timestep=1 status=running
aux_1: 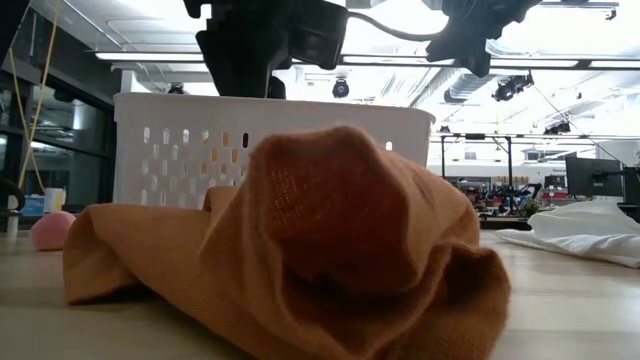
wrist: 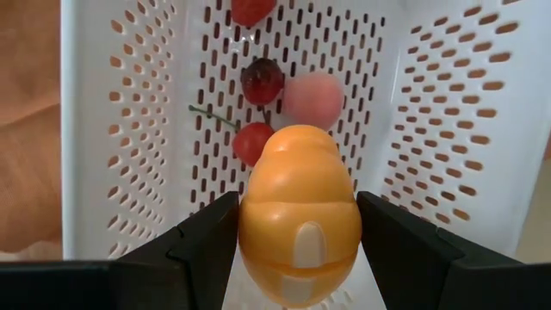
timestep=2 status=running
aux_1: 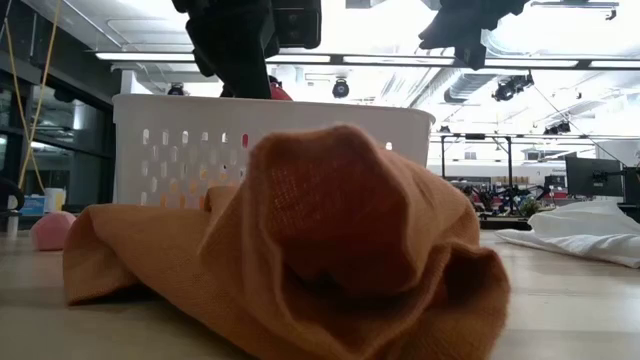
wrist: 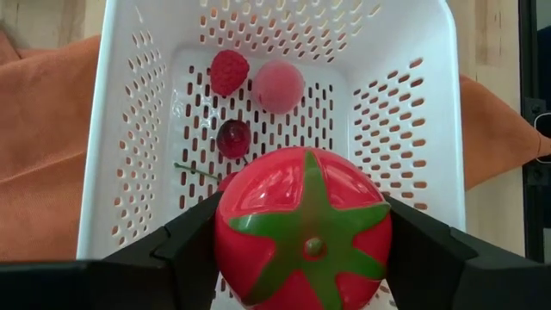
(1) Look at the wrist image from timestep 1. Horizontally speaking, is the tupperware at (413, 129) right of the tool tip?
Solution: Yes.
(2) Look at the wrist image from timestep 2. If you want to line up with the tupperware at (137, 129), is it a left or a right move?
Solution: Left.
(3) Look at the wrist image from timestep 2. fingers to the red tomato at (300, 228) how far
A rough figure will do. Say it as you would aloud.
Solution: Thirty-six millimetres.
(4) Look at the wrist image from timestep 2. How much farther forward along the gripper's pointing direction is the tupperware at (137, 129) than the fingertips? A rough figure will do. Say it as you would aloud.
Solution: Twenty-four millimetres.
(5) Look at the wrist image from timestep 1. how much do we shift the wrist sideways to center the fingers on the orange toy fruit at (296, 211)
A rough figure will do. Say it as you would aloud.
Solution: Left: four millimetres.
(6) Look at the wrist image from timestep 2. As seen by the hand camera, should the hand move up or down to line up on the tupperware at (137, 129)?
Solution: Up.
